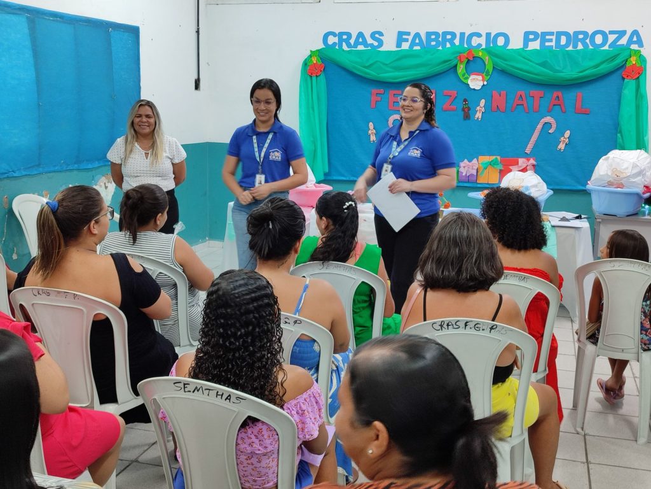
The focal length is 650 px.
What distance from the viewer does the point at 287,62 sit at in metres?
6.49

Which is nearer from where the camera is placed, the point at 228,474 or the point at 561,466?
the point at 228,474

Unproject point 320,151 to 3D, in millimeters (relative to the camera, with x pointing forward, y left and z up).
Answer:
(6422, 53, 915)

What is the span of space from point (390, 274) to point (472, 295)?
1.75 m

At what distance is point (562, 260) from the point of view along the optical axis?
4766mm

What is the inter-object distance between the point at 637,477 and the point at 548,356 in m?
0.57

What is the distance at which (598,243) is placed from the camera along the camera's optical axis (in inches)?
192

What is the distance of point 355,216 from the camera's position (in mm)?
2691

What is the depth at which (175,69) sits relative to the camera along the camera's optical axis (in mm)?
6168

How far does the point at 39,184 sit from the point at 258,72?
110 inches

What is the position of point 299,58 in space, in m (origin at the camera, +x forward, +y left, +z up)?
(6.45, 0.26, 1.84)

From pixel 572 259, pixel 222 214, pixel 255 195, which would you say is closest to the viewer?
pixel 255 195

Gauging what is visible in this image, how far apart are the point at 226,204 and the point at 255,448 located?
5.51 m

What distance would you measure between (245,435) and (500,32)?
206 inches

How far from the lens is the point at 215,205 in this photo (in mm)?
6930

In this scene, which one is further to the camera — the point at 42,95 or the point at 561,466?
the point at 42,95

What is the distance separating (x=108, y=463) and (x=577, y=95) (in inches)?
202

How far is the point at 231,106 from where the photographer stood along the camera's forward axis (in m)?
6.74

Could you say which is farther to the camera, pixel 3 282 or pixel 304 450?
pixel 3 282

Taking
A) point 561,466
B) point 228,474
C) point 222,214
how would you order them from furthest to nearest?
point 222,214 → point 561,466 → point 228,474

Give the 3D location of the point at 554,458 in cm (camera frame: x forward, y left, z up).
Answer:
(233, -82, -76)

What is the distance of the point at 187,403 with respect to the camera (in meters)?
1.48

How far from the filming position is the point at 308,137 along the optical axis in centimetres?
640
